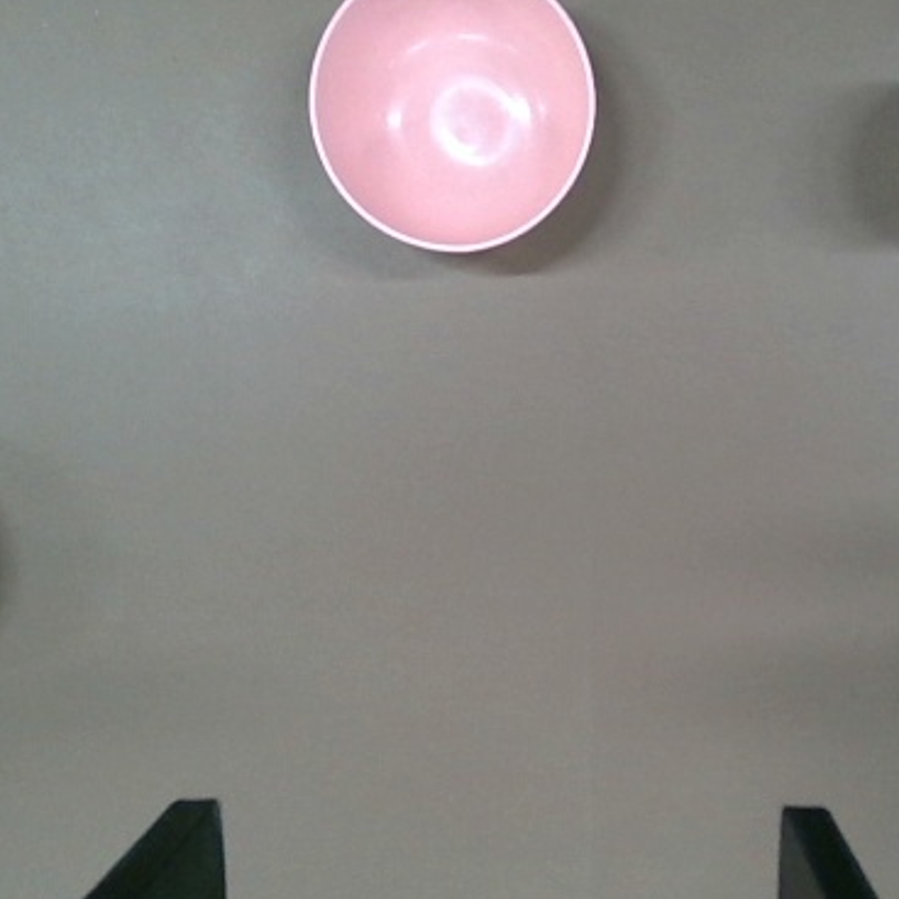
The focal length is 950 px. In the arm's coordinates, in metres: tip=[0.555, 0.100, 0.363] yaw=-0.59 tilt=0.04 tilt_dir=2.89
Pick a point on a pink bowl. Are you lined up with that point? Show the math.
Pink bowl: at (450, 69)
Going straight down, the gripper lands at: (574, 504)
Error right in the picture ≈ -0.059 m
Error up in the picture ≈ 0.226 m
Picture right, in the arm's axes = (cos(yaw), sin(yaw)) = (cos(-0.59), sin(-0.59)) = (0.831, -0.556)
Picture up, in the arm's axes = (-sin(yaw), cos(yaw)) = (0.556, 0.831)
Move = error right * picture right + error up * picture up = -0.059 * (0.831, -0.556) + 0.226 * (0.556, 0.831) = (0.077, 0.221) m
New position = tip + move = (0.555, 0.100) + (0.077, 0.221) = (0.632, 0.321) m
Distance to move = sqrt(0.077^2 + 0.221^2) = 0.234 m
Lined up (within 0.02 m)? 0.234 >= 0.02, so no
